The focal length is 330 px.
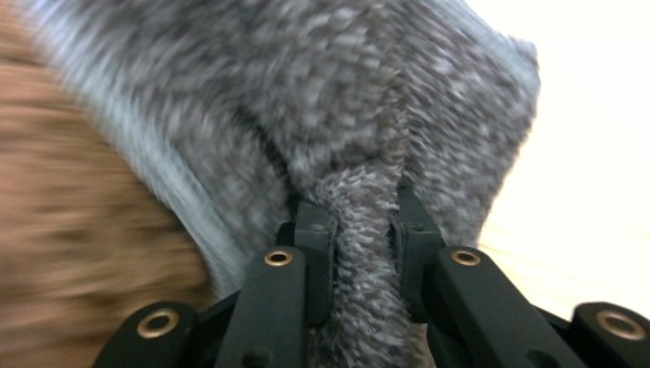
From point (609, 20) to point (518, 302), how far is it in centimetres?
19.2

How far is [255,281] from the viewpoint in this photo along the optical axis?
0.206 ft

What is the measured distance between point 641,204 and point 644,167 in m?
0.02

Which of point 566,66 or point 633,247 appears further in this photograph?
point 566,66

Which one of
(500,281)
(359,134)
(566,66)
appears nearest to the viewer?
(500,281)

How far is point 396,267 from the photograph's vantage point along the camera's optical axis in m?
0.08

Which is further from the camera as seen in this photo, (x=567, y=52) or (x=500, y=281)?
(x=567, y=52)

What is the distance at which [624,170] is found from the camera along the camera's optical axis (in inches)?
5.83

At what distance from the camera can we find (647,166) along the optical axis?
0.15m

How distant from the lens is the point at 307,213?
0.271ft

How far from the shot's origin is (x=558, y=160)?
0.494 ft

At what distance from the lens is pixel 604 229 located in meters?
0.14

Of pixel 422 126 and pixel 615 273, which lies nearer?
pixel 422 126

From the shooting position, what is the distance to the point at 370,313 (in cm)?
7.6

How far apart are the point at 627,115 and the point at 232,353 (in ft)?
0.65

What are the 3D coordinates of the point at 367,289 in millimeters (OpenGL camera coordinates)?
(10, -24, -77)

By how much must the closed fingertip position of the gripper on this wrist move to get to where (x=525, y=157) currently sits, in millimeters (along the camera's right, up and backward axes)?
(83, 19, -39)

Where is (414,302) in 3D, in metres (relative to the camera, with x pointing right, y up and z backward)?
(0.021, -0.028, -0.078)

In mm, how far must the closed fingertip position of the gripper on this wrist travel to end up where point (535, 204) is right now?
90

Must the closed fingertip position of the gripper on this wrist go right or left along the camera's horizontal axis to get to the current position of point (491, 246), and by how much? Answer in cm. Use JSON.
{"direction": "right", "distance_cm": 6.2}

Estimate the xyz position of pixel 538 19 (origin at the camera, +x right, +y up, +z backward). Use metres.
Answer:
(0.112, 0.086, -0.173)

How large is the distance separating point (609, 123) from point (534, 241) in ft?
0.23

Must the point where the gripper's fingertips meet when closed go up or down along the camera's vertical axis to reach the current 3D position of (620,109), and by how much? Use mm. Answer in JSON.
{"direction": "up", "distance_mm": 42}

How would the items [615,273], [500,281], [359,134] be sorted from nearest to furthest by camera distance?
1. [500,281]
2. [359,134]
3. [615,273]

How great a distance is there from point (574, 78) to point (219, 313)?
7.44 inches

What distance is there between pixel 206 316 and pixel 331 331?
0.03 metres

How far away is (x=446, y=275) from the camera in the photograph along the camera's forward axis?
2.58 inches
